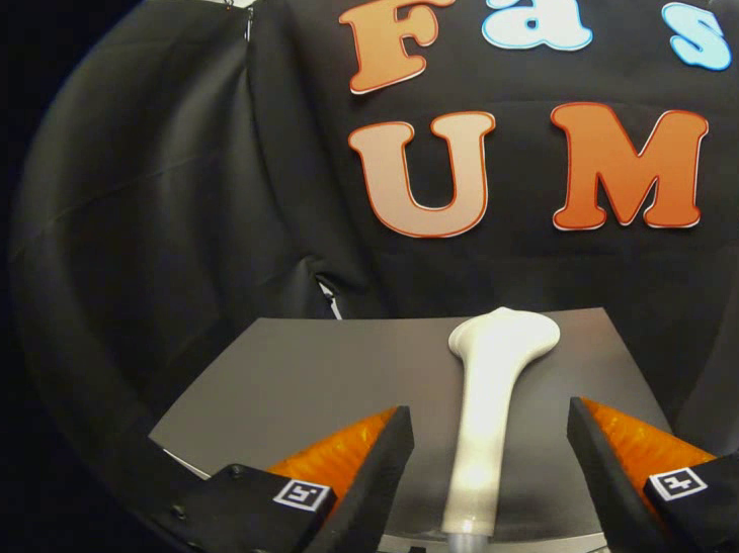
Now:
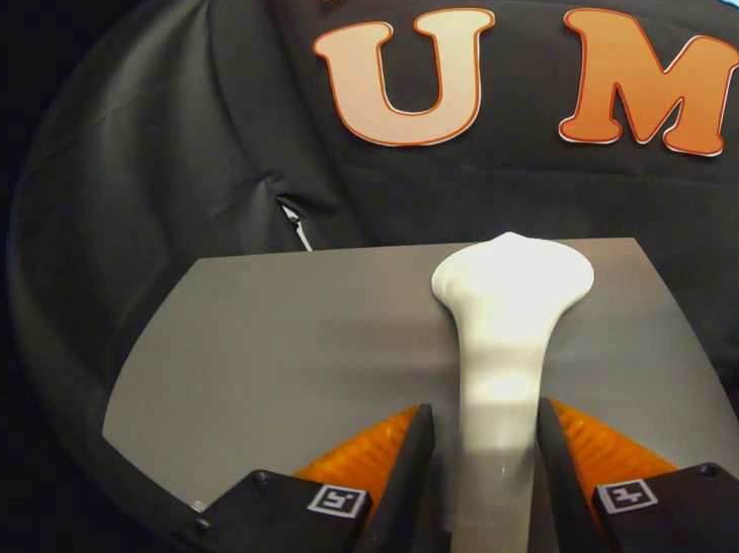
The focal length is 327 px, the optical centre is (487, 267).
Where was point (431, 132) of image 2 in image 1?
[449, 226]
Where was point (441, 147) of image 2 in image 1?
[457, 239]
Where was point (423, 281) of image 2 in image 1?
[441, 342]
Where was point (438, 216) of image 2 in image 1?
[456, 296]
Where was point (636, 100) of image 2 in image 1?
[616, 186]
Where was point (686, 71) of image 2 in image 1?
[658, 150]
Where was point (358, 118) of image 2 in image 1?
[388, 212]
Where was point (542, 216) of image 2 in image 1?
[539, 293]
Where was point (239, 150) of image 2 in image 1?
[281, 228]
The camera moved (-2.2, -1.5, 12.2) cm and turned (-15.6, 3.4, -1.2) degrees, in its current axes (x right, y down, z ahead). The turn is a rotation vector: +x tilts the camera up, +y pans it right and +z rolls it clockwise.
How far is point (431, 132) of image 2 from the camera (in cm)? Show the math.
In image 1: (449, 226)
Lens distortion: too large to triangulate
Depth by eye ≈ 61.8 cm
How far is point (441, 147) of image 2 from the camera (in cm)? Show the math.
In image 1: (457, 239)
Lens distortion: too large to triangulate
Depth by eye ≈ 64.0 cm
